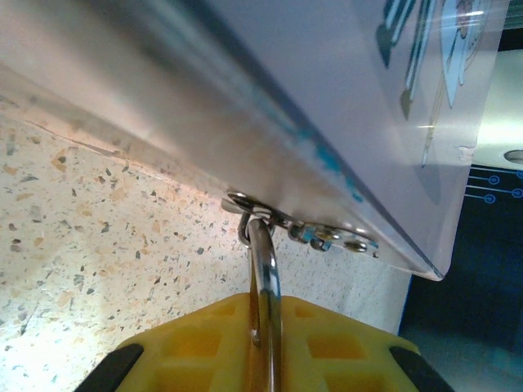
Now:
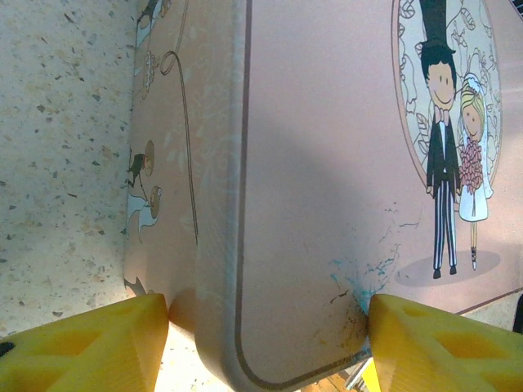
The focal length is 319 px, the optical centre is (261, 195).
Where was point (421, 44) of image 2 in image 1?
out of view
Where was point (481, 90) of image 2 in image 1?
out of view
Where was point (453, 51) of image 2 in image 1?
out of view
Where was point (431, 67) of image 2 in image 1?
out of view
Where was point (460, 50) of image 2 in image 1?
out of view
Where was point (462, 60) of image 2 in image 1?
out of view
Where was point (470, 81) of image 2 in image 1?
out of view
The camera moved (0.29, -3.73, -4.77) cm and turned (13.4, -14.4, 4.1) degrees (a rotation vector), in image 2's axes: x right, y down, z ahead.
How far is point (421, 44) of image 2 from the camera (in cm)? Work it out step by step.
In image 1: out of view, so can't triangulate
Estimated depth: about 12.1 cm
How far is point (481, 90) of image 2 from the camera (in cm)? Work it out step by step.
In image 1: out of view, so can't triangulate
Estimated depth: about 15.1 cm
